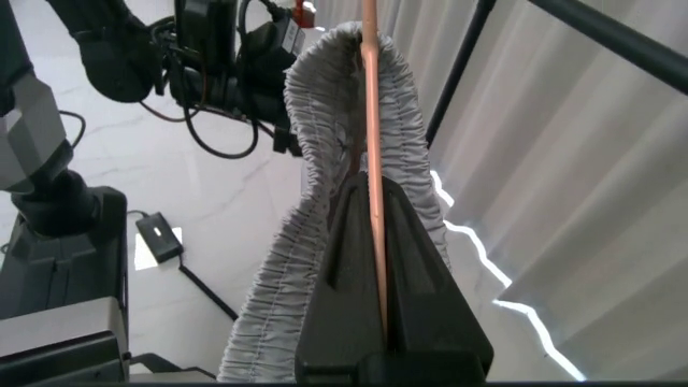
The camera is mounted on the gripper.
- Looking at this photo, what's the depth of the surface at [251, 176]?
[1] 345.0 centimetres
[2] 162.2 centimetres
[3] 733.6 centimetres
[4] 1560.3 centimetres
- [2]
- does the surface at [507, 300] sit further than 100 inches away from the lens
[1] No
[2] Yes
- [1]
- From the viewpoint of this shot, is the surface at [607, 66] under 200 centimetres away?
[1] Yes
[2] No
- [1]
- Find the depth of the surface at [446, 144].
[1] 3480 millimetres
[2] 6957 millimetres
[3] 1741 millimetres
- [3]
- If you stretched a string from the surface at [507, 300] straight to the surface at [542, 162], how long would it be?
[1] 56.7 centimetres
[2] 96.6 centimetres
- [1]
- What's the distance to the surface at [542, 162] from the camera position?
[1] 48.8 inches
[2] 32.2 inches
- [1]
